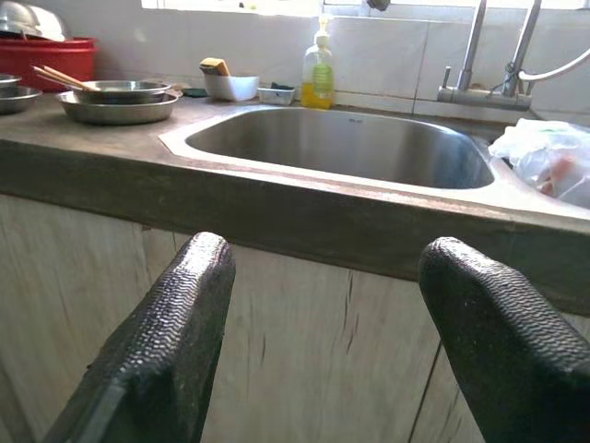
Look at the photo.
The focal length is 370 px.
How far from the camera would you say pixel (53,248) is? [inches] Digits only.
22.7
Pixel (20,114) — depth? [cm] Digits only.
62.1
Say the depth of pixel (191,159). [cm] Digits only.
44.8
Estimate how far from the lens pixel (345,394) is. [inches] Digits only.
20.4
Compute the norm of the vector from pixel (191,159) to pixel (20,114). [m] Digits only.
0.389
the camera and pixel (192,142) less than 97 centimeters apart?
yes
